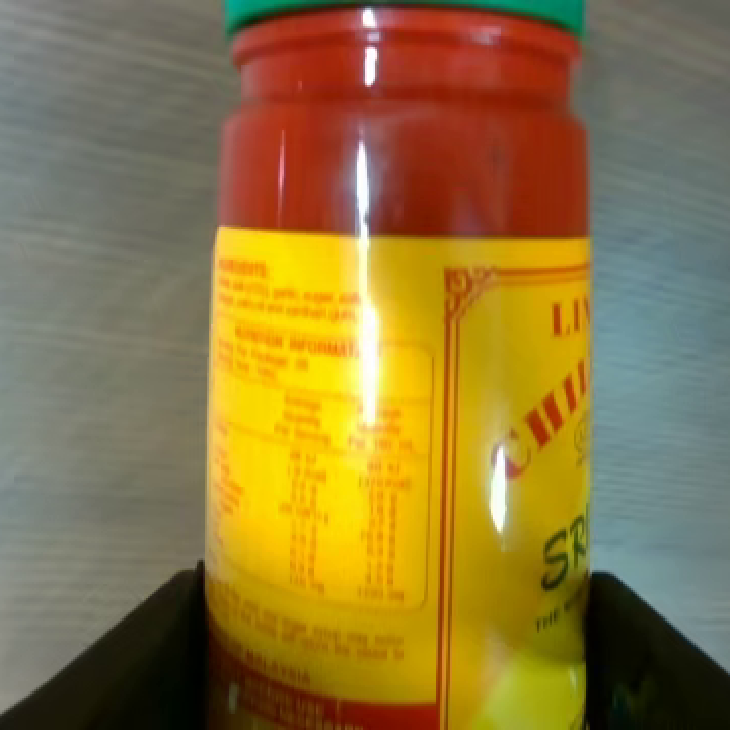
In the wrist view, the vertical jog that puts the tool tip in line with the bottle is 0.042 m up.
